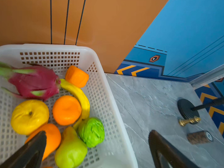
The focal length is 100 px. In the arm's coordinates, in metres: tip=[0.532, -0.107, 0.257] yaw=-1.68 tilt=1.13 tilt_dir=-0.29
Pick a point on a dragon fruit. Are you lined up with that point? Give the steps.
Dragon fruit: pixel (36, 82)
Where the gripper would land if lowered vertically: (70, 148)
Gap right in the picture ≈ -0.102 m
Gap up in the picture ≈ 0.123 m
Picture right, in the arm's axes = (cos(yaw), sin(yaw)) = (cos(-1.68), sin(-1.68)) = (-0.109, -0.994)
Picture up, in the arm's axes = (-sin(yaw), cos(yaw)) = (0.994, -0.109)
Move = gap right × picture right + gap up × picture up = -0.102 × (-0.109, -0.994) + 0.123 × (0.994, -0.109) = (0.133, 0.088) m
New position = tip + move = (0.532, -0.107) + (0.133, 0.088) = (0.665, -0.019) m
Length of the move = √(0.133² + 0.088²) = 0.159 m
Lined up (within 0.02 m)? 0.159 ≥ 0.02, so no
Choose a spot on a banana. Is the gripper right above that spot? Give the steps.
Banana: pixel (80, 97)
Where the gripper would land if lowered vertically: (70, 148)
Gap right in the picture ≈ 0.013 m
Gap up in the picture ≈ 0.128 m
Picture right, in the arm's axes = (cos(yaw), sin(yaw)) = (cos(-1.68), sin(-1.68)) = (-0.109, -0.994)
Picture up, in the arm's axes = (-sin(yaw), cos(yaw)) = (0.994, -0.109)
Move = gap right × picture right + gap up × picture up = 0.013 × (-0.109, -0.994) + 0.128 × (0.994, -0.109) = (0.126, -0.027) m
New position = tip + move = (0.532, -0.107) + (0.126, -0.027) = (0.658, -0.134) m
Length of the move = √(0.126² + (-0.027)²) = 0.129 m
Lined up (within 0.02 m)? 0.129 ≥ 0.02, so no
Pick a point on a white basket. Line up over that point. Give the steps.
White basket: pixel (42, 48)
Where the gripper would land if lowered vertically: (70, 148)
Gap right in the picture ≈ -0.113 m
Gap up in the picture ≈ 0.212 m
Picture right, in the arm's axes = (cos(yaw), sin(yaw)) = (cos(-1.68), sin(-1.68)) = (-0.109, -0.994)
Picture up, in the arm's axes = (-sin(yaw), cos(yaw)) = (0.994, -0.109)
Move = gap right × picture right + gap up × picture up = -0.113 × (-0.109, -0.994) + 0.212 × (0.994, -0.109) = (0.223, 0.089) m
New position = tip + move = (0.532, -0.107) + (0.223, 0.089) = (0.755, -0.018) m
Length of the move = √(0.223² + 0.089²) = 0.240 m
Already lined up (within 0.02 m)? 0.240 ≥ 0.02, so no
